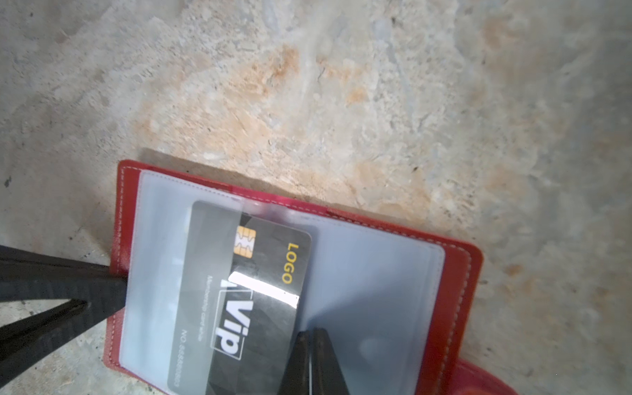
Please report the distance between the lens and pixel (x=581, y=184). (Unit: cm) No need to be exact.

around 8 cm

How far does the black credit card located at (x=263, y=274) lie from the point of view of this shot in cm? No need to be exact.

around 10 cm

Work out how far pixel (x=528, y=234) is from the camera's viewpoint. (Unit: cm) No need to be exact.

around 9 cm

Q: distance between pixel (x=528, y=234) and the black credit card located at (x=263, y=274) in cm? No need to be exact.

around 10 cm

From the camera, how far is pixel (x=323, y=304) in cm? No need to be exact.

around 10 cm

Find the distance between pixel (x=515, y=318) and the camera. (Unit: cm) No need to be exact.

around 9 cm

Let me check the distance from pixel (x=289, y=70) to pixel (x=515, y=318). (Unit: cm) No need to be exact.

around 13 cm

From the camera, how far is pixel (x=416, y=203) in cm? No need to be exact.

around 9 cm

